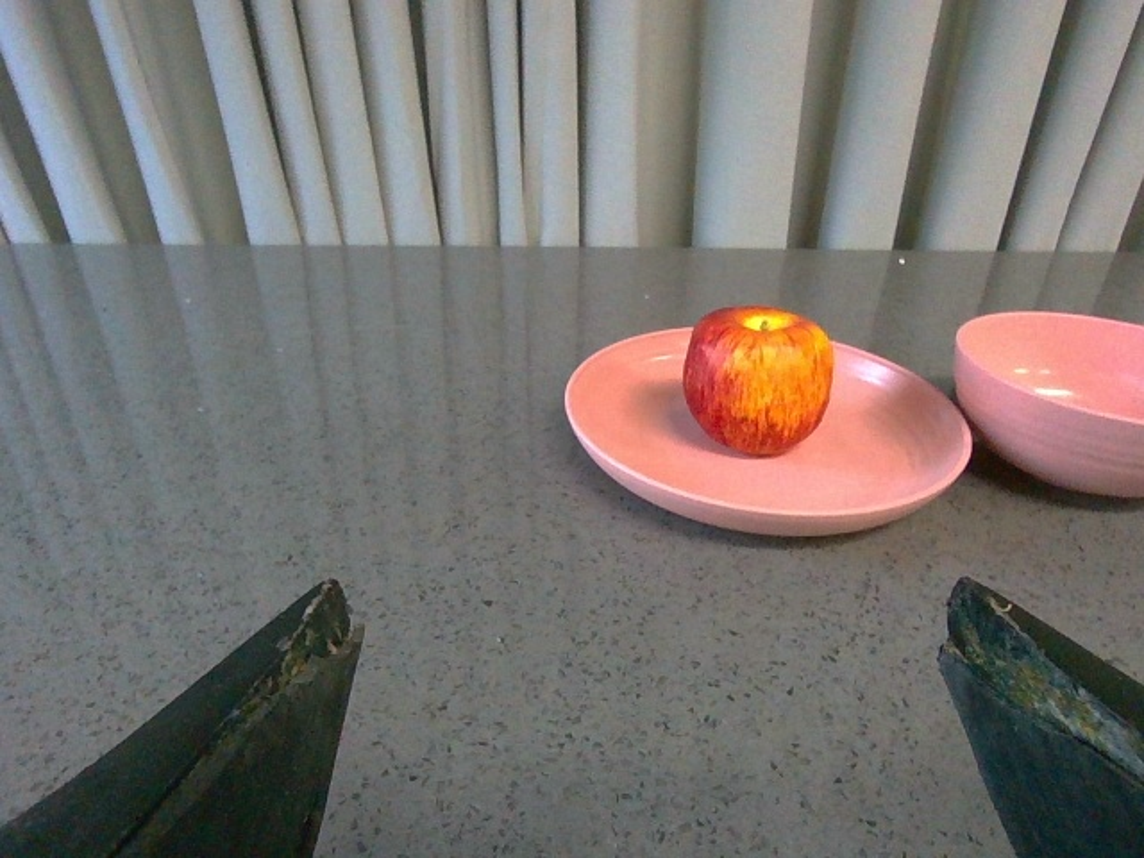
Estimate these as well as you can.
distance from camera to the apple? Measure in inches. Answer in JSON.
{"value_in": 12.5}
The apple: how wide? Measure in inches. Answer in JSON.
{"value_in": 2.7}
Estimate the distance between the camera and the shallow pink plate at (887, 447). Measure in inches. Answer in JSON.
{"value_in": 14.0}
